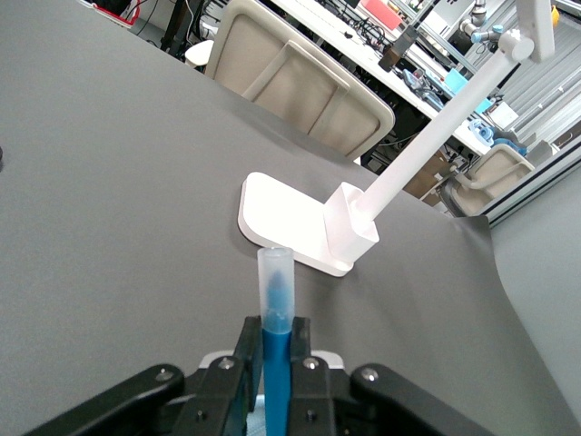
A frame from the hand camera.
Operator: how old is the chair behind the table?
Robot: can't tell from a photo
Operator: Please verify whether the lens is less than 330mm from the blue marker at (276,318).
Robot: yes
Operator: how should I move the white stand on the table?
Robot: Lift it by its base and keep the arm steady so it doesn't tip.
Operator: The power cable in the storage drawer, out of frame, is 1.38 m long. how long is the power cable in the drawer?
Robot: It's 1.38 m long.
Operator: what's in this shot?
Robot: A black gripper holds a blue marker-like tube with a translucent cap over a grey table, with a white stand with a slanted arm on it and chairs and cluttered desks behind.
